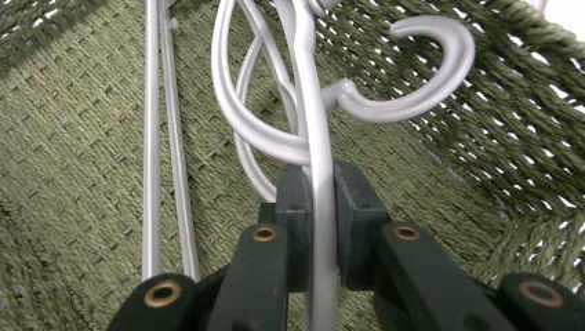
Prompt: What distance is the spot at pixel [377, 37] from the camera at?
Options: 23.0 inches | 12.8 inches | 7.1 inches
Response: 7.1 inches

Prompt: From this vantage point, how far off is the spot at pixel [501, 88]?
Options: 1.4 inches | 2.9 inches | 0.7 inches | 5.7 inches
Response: 5.7 inches

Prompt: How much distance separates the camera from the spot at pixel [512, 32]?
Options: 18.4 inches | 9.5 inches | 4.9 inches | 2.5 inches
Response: 4.9 inches

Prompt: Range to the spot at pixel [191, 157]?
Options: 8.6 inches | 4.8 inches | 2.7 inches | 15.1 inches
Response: 8.6 inches

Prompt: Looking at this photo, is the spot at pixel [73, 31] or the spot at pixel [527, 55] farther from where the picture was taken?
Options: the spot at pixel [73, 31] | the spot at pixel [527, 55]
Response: the spot at pixel [73, 31]

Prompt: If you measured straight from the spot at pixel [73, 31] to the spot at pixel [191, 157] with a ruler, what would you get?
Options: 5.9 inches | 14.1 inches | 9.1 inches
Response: 5.9 inches

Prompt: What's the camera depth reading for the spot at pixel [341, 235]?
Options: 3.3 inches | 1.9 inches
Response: 3.3 inches

